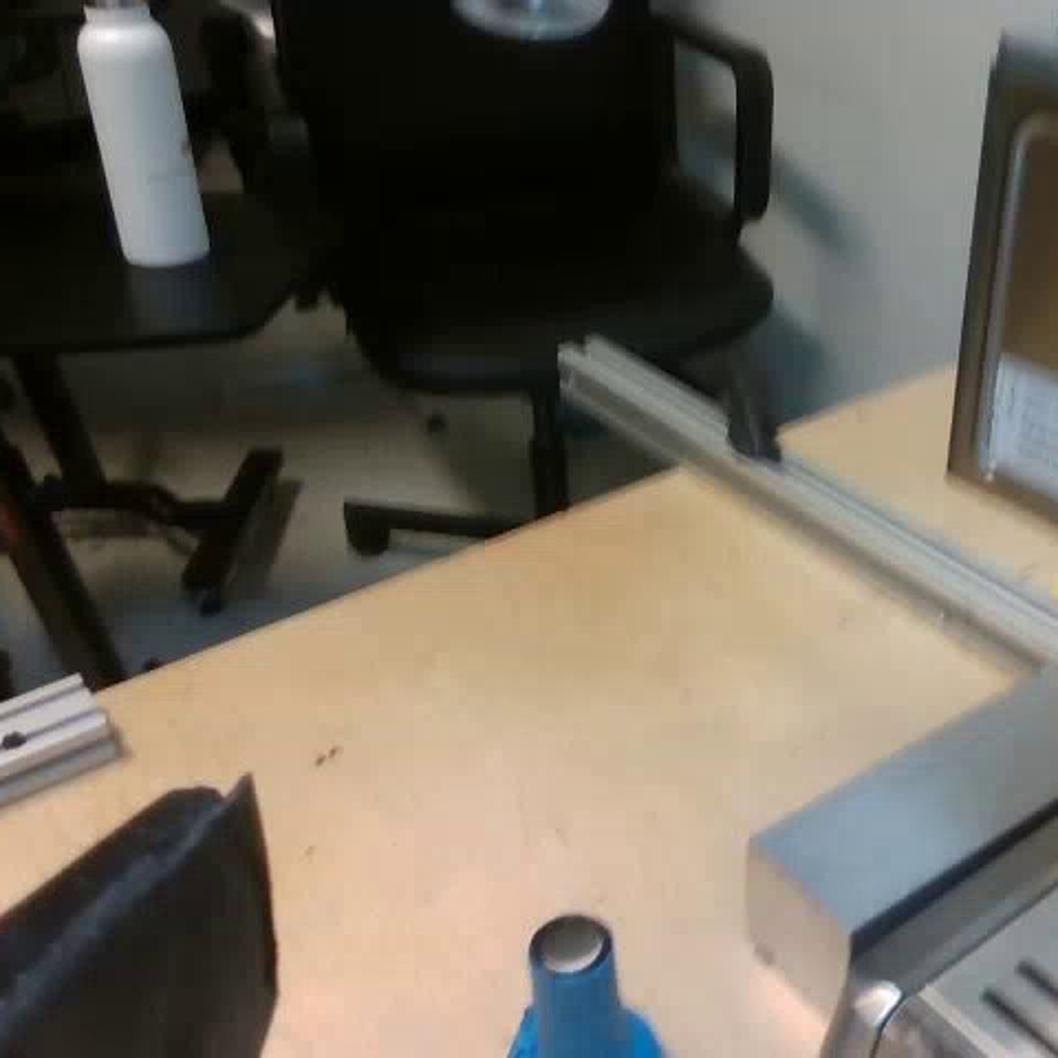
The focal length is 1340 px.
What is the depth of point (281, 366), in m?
2.454
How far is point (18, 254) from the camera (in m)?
1.200
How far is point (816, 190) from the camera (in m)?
1.824
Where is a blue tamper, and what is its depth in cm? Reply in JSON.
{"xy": [576, 1019], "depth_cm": 39.0}
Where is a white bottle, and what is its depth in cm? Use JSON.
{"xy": [124, 49], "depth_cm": 106.7}
